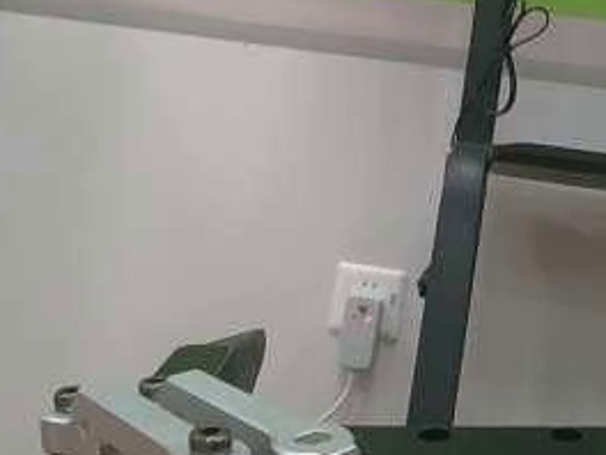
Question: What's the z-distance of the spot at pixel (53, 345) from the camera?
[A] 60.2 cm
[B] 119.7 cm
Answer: [B]

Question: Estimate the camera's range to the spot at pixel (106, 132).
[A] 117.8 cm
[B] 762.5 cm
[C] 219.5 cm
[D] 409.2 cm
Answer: [A]

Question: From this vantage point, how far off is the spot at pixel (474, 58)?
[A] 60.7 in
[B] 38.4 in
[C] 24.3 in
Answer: [B]

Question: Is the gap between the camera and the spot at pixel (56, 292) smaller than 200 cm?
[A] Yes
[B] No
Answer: [A]

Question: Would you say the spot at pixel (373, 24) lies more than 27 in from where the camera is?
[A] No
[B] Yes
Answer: [B]

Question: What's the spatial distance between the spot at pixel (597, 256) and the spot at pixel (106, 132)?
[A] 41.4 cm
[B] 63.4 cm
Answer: [B]

